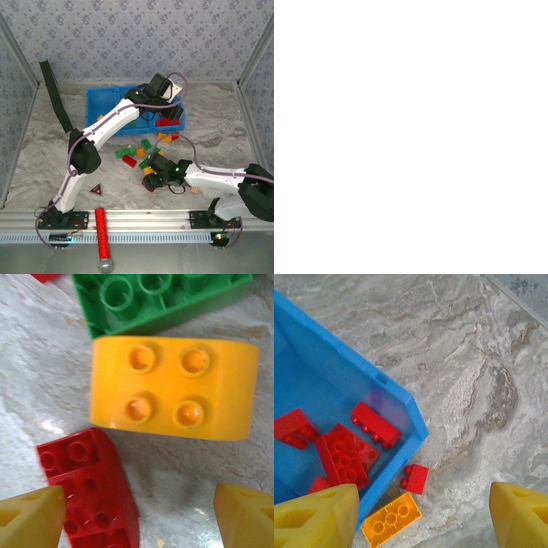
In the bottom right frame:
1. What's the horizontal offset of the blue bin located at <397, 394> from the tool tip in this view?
left 2 centimetres
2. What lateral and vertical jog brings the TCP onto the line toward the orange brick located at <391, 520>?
left 3 centimetres; down 15 centimetres
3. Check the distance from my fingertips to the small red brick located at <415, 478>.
17 centimetres
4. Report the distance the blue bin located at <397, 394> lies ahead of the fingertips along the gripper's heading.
12 centimetres
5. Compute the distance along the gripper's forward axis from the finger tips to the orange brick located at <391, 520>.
10 centimetres
